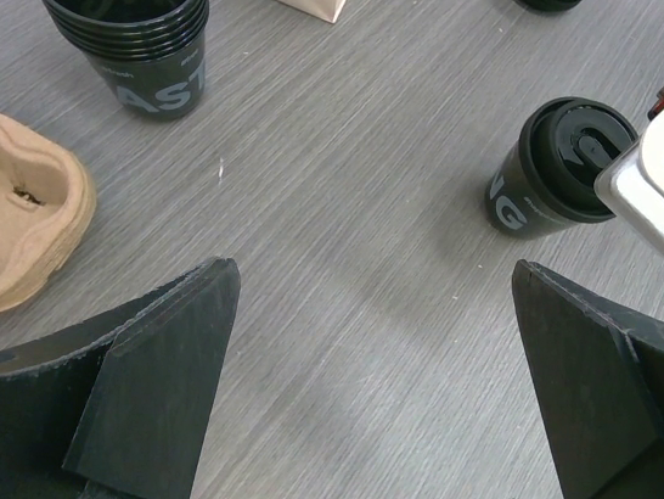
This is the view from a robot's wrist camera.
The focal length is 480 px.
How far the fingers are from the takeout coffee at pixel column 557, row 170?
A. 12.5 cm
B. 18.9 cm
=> B. 18.9 cm
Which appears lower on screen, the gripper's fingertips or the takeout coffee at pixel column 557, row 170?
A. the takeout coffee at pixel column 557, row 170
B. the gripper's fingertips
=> B. the gripper's fingertips
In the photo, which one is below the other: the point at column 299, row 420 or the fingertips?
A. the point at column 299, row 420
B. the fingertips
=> A. the point at column 299, row 420
